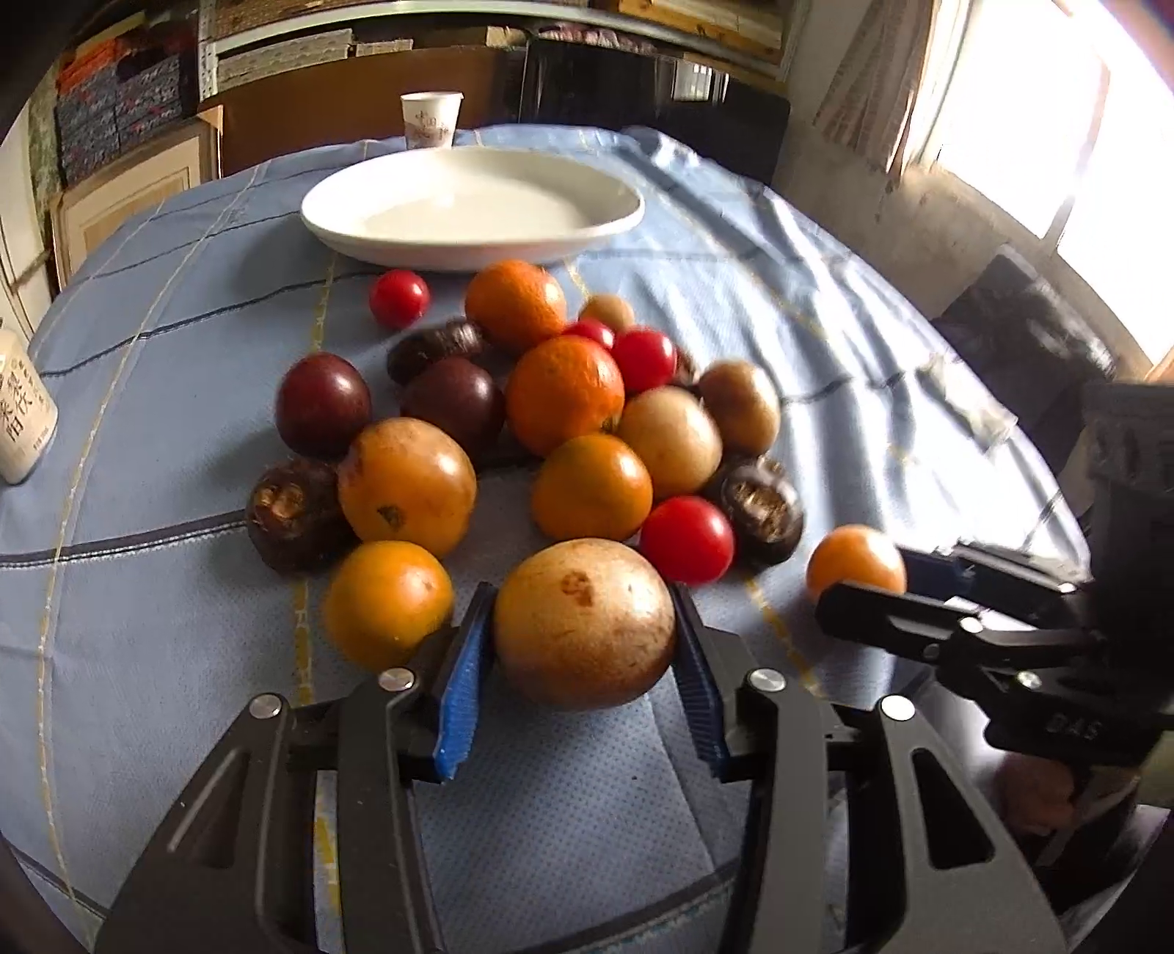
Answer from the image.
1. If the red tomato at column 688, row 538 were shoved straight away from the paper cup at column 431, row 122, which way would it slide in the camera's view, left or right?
right
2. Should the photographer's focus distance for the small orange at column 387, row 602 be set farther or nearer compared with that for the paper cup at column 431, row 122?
nearer
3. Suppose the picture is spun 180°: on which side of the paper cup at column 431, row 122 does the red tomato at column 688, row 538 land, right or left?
left
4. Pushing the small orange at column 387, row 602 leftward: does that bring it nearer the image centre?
no
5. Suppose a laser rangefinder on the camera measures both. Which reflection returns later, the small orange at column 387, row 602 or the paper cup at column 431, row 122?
the paper cup
